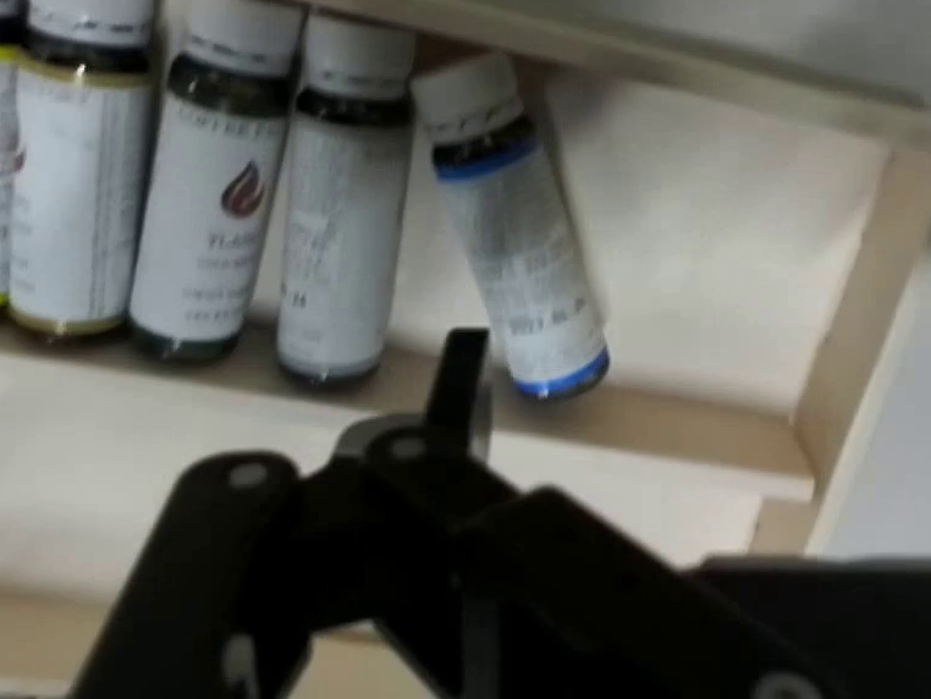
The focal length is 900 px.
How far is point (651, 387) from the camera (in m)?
0.23
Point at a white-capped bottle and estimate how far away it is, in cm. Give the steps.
Position in the image: (500, 190)
Edges: (452, 66), (578, 393)
Size in the image = √((578 − 452)² + (393 − 66)²) = 350 px
Physical size ≈ 7.9 cm
Depth = focal length × physical size / size in the image = 900 × 7.9 / 350 = 20.3 cm
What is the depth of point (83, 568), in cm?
23.5
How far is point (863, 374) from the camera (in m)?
0.21
